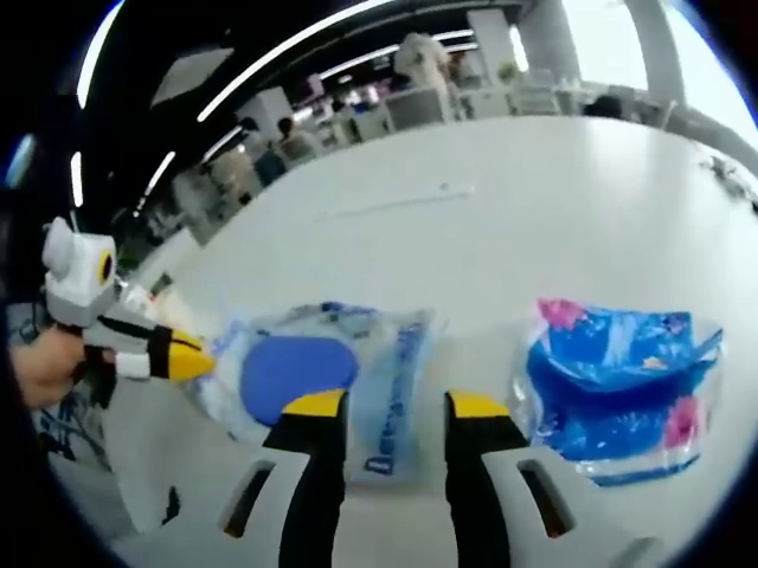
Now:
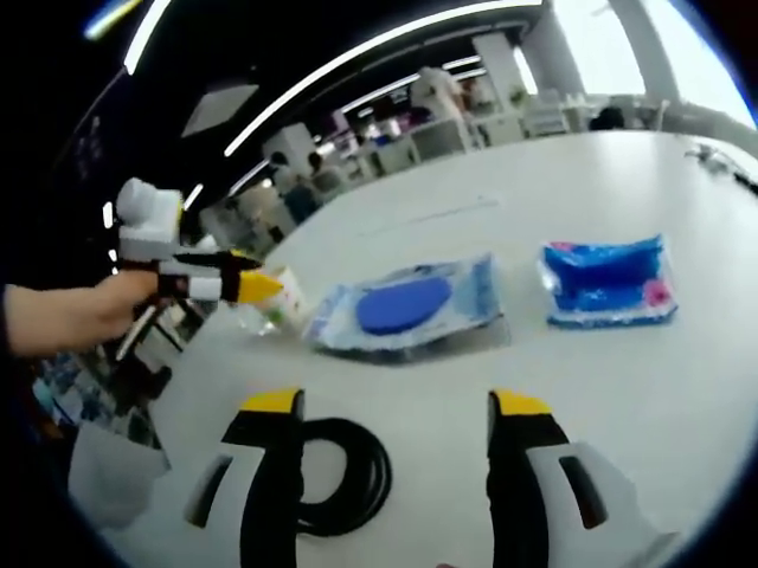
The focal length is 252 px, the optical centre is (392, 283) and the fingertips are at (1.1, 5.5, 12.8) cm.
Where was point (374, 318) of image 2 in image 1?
[255, 392]
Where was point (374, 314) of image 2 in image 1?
[257, 383]
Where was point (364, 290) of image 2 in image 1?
[259, 332]
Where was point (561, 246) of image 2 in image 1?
[557, 313]
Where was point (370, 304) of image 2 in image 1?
[256, 364]
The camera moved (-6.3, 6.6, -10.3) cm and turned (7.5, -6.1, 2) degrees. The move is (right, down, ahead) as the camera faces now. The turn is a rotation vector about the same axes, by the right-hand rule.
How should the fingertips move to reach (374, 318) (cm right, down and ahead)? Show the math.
In image 1: (255, 392)
Lens distortion: too large to triangulate
Depth by eye ≈ 25.4 cm
Right of the camera = (x - centre x) × depth / focal length = (374 - 392) × 25.4 / 252 = -1.8 cm
Down from the camera = (y - centre y) × depth / focal length = (318 - 283) × 25.4 / 252 = 3.5 cm
Offset = (right, down, depth) - fingertips = (-1.8, 3.5, 25.4) - (1.1, 5.5, 12.8) = (-2.9, -2.0, 12.6) cm
Between the fingers? no
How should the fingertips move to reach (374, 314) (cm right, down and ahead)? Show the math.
In image 1: (257, 383)
Lens distortion: too large to triangulate
Depth by eye ≈ 26.1 cm
Right of the camera = (x - centre x) × depth / focal length = (374 - 392) × 26.1 / 252 = -1.9 cm
Down from the camera = (y - centre y) × depth / focal length = (314 - 283) × 26.1 / 252 = 3.2 cm
Offset = (right, down, depth) - fingertips = (-1.9, 3.2, 26.1) - (1.1, 5.5, 12.8) = (-3.0, -2.3, 13.3) cm
Between the fingers? no
